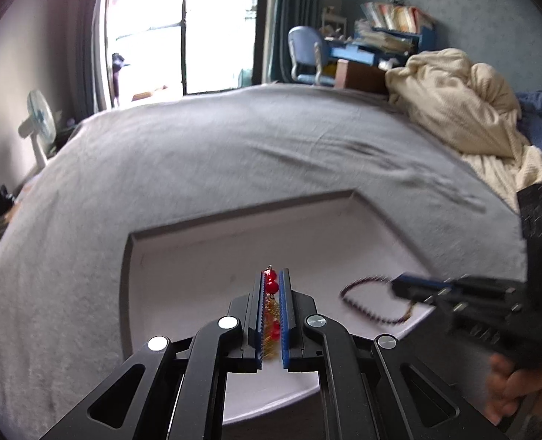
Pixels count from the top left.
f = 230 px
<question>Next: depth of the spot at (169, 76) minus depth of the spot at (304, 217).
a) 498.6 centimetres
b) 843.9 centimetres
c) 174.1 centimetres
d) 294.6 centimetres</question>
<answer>c)</answer>
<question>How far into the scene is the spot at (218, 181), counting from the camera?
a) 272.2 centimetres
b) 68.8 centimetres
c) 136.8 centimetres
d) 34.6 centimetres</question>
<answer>d)</answer>
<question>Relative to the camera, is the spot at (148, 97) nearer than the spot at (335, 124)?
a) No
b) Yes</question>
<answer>a)</answer>
